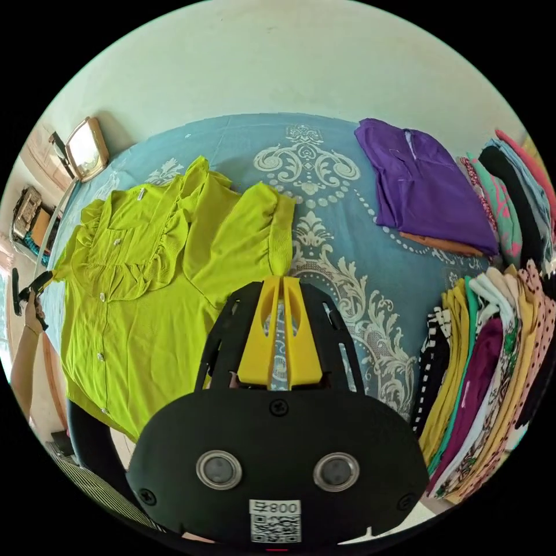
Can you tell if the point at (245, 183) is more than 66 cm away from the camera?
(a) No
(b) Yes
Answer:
a
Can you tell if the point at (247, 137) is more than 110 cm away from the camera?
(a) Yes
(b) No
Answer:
b
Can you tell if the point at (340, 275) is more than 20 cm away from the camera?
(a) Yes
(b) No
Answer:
a
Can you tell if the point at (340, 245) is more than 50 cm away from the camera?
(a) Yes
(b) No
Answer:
b
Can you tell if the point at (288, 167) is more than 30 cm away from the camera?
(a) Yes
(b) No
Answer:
a
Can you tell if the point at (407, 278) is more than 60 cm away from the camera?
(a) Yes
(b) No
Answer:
b
